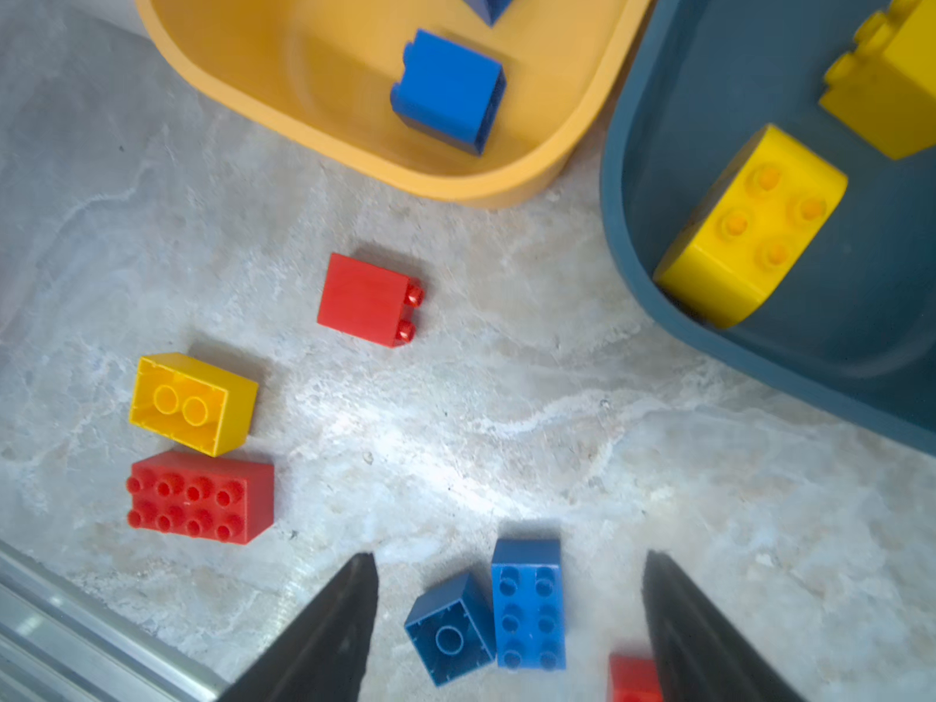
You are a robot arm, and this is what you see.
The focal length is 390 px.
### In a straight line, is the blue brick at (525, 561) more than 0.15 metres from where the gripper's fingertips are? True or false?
False.

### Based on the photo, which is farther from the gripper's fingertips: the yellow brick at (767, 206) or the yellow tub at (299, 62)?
The yellow tub.

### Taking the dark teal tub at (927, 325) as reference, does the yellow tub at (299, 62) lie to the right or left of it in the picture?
Left.

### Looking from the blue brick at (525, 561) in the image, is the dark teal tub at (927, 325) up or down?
Up.

